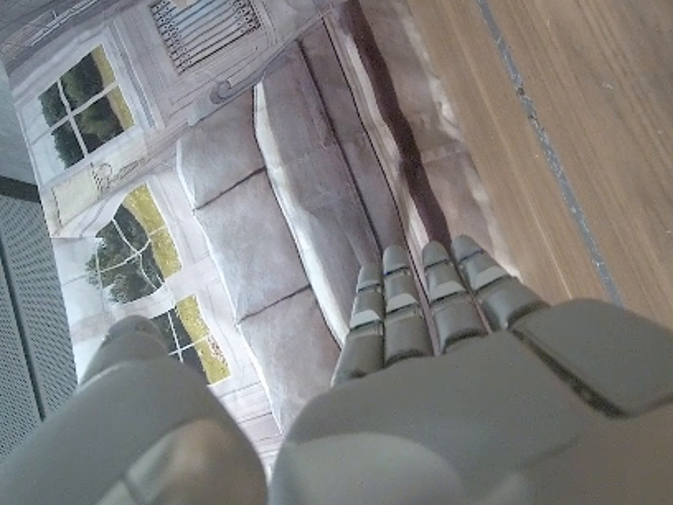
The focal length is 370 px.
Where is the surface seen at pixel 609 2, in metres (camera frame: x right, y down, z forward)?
(0.136, -0.114, 0.179)

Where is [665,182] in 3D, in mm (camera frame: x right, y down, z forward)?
(171, -33, 179)

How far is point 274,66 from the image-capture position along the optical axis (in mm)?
646

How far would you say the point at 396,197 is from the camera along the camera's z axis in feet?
1.899

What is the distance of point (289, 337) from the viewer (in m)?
0.580

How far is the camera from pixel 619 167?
21.4cm

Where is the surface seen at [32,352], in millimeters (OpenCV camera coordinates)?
(-1076, 331, 1401)

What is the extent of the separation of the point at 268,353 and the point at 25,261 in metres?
1.423

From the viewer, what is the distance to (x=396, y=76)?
0.611 meters

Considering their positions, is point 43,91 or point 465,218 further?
point 43,91

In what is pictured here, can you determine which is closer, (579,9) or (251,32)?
(579,9)

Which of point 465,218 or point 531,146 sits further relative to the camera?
point 465,218

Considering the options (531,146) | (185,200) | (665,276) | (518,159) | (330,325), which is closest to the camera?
(665,276)

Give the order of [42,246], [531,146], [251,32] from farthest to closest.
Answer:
[42,246]
[251,32]
[531,146]

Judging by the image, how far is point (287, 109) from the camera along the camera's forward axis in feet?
1.999

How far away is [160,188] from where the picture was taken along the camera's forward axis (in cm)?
65.9

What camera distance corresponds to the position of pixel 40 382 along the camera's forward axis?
1380 mm

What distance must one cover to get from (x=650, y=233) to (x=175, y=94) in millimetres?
794

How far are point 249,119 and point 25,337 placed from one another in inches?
52.15

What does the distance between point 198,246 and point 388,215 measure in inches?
12.68

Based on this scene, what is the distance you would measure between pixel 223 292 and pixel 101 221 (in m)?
0.292

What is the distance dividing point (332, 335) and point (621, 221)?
0.409 m

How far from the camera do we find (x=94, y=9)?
0.827m
